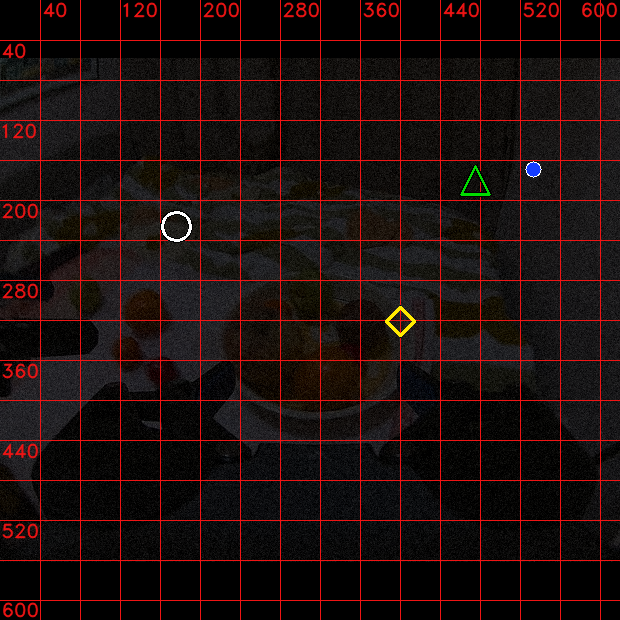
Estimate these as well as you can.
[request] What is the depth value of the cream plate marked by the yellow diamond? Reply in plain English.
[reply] 11.9 in or so.
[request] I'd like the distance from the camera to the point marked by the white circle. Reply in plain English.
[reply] The point marked by the white circle sits about 34.0 in away.
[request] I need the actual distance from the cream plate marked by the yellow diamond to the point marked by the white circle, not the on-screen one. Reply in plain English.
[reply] Around 32.5 in, point to point.
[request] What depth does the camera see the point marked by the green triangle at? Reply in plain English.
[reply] Estimated at 45.0 in.
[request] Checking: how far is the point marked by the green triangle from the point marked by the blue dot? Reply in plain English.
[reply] 17.0 in or so.
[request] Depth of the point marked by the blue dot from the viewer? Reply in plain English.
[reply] Depth: 28.5 in.
